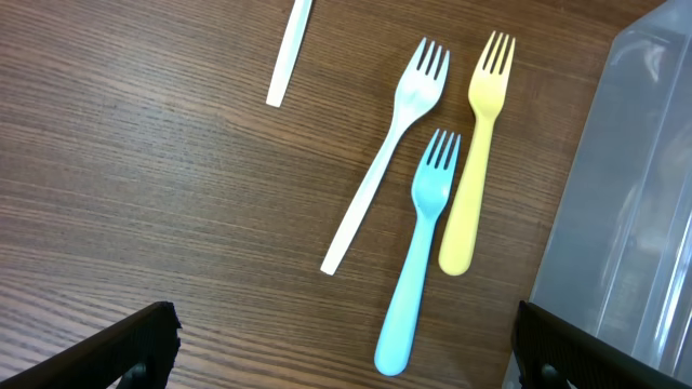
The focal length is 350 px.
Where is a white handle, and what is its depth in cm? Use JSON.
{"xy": [363, 196], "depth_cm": 22.6}
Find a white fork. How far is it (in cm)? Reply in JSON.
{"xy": [422, 82], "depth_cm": 22.0}
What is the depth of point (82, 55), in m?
0.209
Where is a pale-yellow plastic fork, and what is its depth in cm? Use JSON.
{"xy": [491, 75], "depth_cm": 23.3}
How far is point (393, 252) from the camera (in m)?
0.229
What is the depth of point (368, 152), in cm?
22.8
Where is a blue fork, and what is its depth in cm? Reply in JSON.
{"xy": [434, 177], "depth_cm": 22.8}
